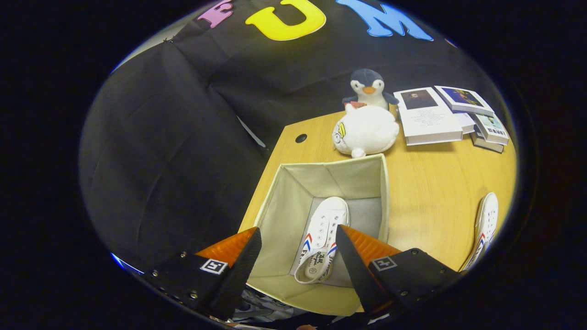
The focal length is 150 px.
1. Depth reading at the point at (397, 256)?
67 mm
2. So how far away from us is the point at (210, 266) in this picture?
61 mm
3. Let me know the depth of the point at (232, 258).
82 mm
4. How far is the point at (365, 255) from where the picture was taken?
82 mm
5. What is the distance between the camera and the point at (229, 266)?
70 mm
